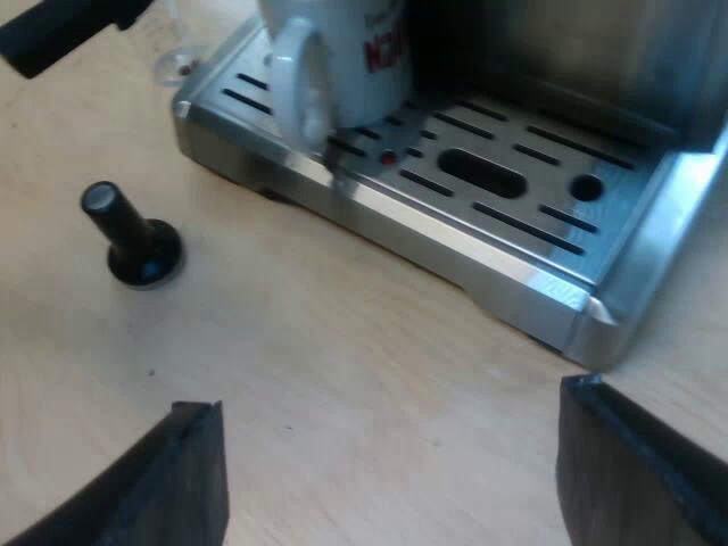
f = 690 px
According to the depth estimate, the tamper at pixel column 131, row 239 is 17.1 inches from the camera.
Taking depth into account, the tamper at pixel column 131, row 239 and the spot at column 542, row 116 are 10.3 inches apart.
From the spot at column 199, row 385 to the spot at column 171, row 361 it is 1.0 inches.
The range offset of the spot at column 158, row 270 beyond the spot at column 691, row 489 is 14.7 inches.
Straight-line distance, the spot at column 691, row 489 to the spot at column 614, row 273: 11.8 inches.
